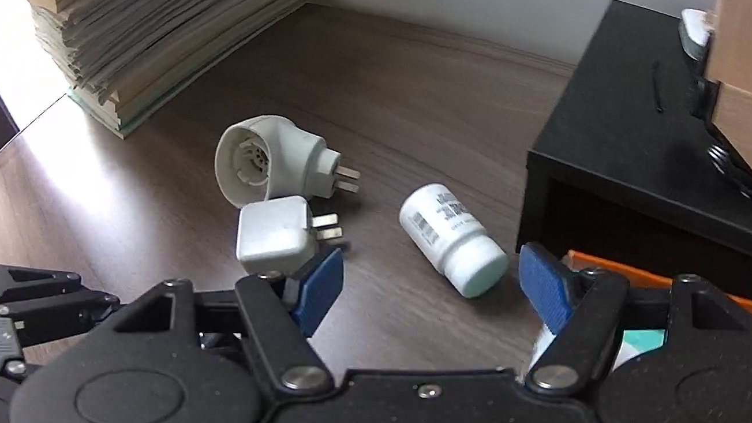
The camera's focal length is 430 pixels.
max dimension of the white bottle at 434,220 ... 6.2 centimetres.
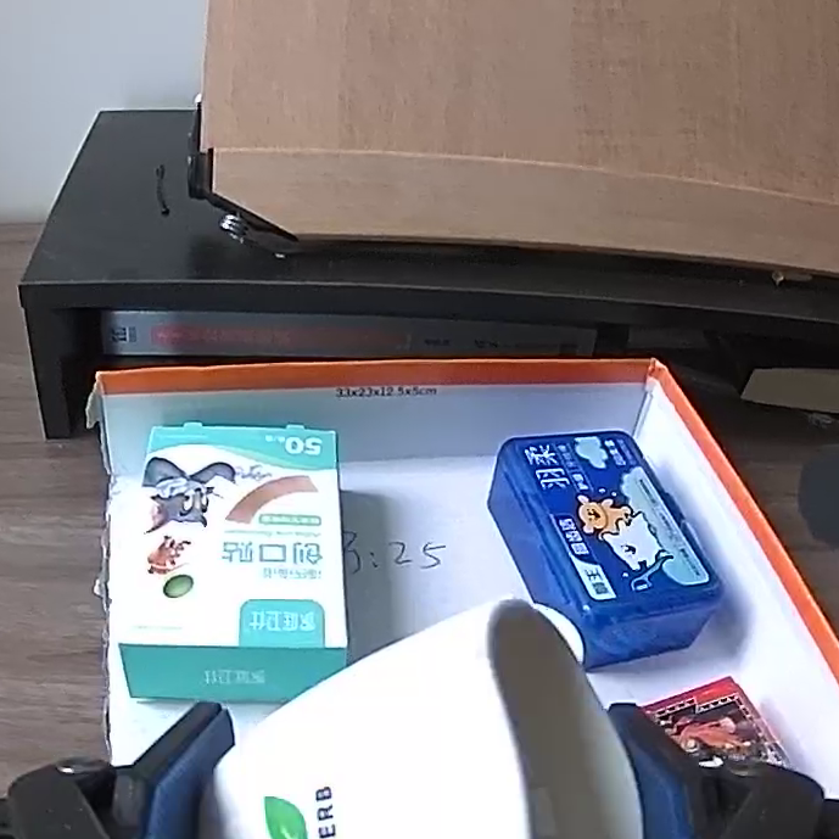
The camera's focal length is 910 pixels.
max dimension of the blue tin at 593,532 ... 9.2 centimetres.
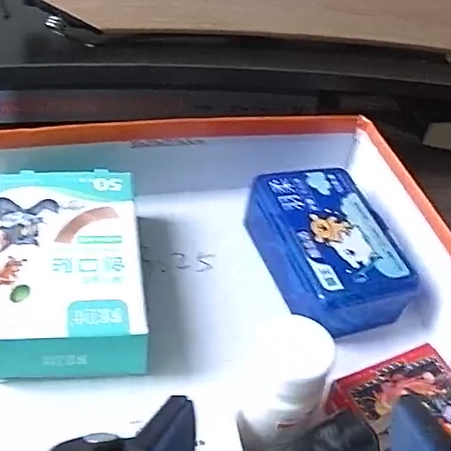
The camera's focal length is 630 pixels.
max dimension of the blue case at 336,263 ... 9.4 centimetres.
